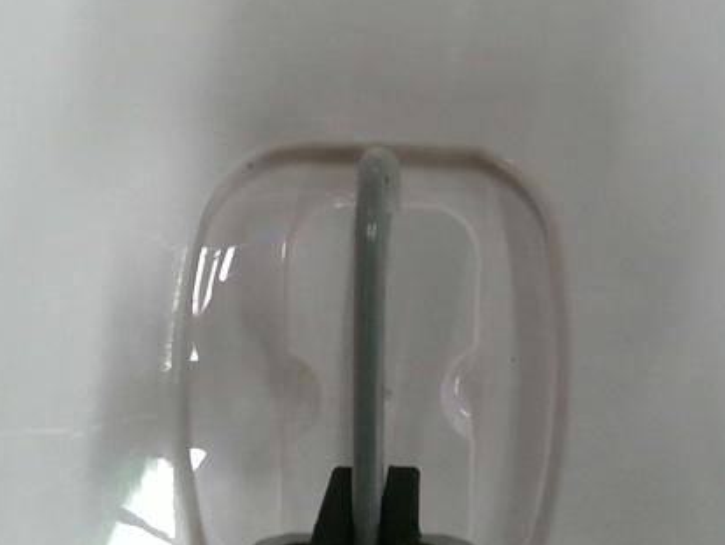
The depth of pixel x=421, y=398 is twenty-one centimetres.
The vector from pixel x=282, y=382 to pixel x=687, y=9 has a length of seventeen centimetres.
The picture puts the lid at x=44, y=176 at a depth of twenty centimetres.
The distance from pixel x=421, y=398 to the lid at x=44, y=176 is thirteen centimetres.
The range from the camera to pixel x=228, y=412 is twenty-one centimetres.
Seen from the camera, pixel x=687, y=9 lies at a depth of twenty centimetres.
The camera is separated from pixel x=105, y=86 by twenty centimetres.
